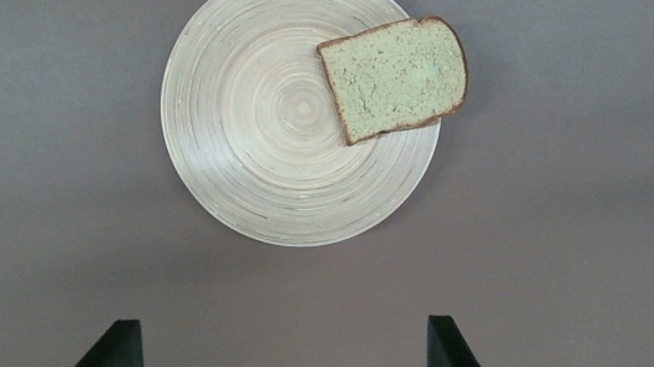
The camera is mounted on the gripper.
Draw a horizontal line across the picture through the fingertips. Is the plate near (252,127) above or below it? above
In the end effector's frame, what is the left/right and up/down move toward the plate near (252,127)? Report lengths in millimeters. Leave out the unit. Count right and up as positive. [-65, 48]
